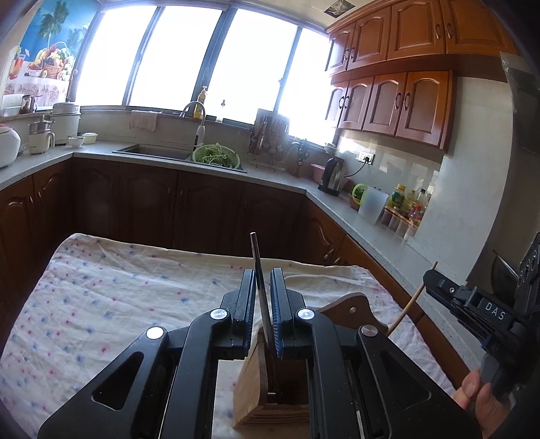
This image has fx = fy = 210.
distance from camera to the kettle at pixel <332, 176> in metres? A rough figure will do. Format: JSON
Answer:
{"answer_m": 1.2}
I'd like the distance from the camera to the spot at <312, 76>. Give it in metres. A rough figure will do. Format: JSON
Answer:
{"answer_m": 1.5}
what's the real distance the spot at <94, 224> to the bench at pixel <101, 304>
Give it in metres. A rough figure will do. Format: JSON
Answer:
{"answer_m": 1.1}
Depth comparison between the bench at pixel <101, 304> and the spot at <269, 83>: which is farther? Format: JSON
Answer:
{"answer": "spot at <269, 83>"}
